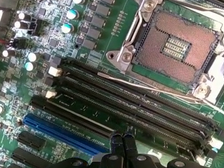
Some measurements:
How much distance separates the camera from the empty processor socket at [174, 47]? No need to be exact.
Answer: 19 centimeters from the camera.
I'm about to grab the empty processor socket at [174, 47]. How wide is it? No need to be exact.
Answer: Something like 6 centimeters.
